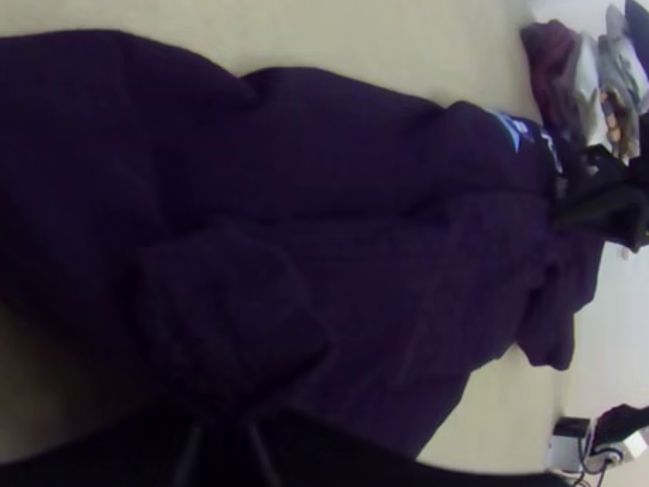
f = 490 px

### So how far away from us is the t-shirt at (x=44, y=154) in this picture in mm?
94

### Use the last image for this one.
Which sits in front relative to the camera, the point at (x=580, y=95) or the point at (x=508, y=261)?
point at (x=508, y=261)

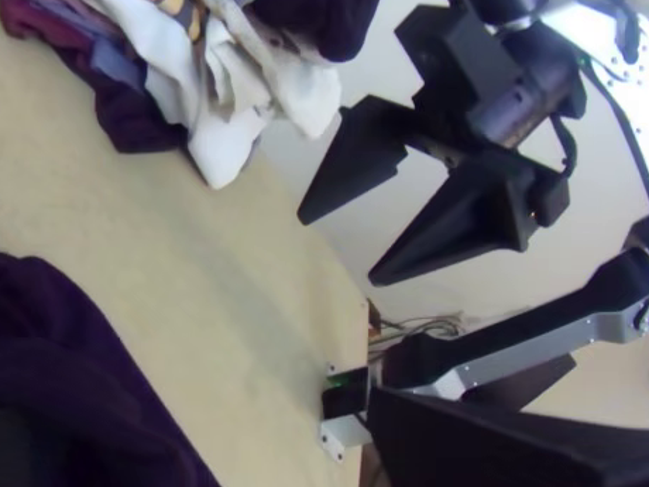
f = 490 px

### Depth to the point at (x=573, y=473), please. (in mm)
50

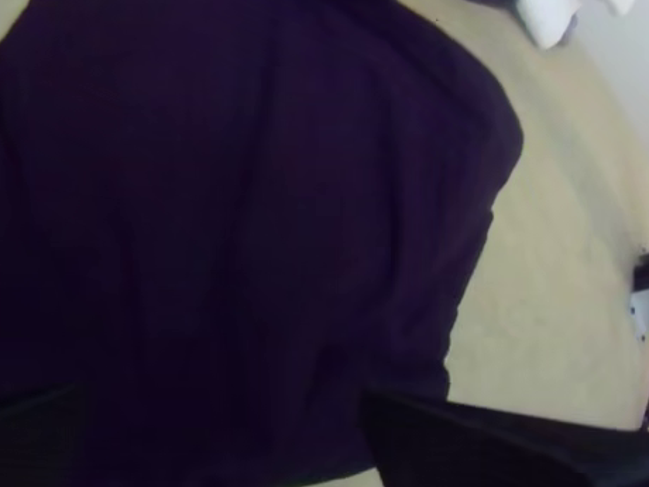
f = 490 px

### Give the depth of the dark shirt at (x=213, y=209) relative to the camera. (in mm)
181

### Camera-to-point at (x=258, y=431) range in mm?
177

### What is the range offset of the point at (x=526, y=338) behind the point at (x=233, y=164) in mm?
138

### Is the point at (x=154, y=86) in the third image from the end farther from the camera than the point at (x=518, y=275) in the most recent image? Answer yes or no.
no

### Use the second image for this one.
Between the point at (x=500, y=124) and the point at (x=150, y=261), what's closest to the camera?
point at (x=500, y=124)

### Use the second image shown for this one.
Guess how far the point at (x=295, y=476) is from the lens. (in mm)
422

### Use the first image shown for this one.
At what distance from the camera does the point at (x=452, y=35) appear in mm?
358

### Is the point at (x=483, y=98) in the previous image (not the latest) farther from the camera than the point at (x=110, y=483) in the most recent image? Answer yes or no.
yes

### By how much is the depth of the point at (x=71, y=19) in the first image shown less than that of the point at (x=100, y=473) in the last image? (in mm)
34

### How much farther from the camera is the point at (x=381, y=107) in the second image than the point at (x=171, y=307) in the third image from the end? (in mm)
202

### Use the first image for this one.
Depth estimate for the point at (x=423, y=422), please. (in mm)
230

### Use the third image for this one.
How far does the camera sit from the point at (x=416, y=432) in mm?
86

